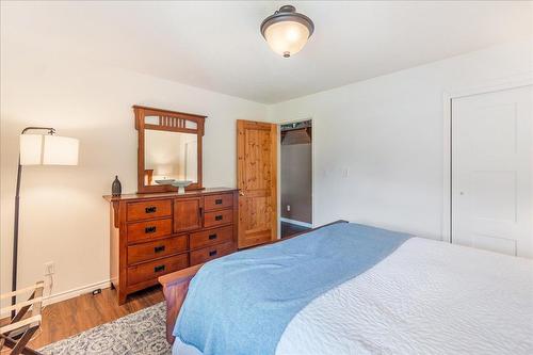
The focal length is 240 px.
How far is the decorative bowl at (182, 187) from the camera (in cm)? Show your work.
Endpoints: (171, 183), (193, 183)
Real size ≈ 26.1 cm
Size in the image = 193 − 171 = 22 px
Distance from the camera = focal length × real size ÷ size in the image = 240 × 26.1 ÷ 22 = 284.7 cm
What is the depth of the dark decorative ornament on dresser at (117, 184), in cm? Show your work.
Endpoints: (116, 175), (116, 196)
Real size ≈ 22.6 cm
Size in the image = 196 − 175 = 21 px
Distance from the camera = focal length × real size ÷ size in the image = 240 × 22.6 ÷ 21 = 258.3 cm
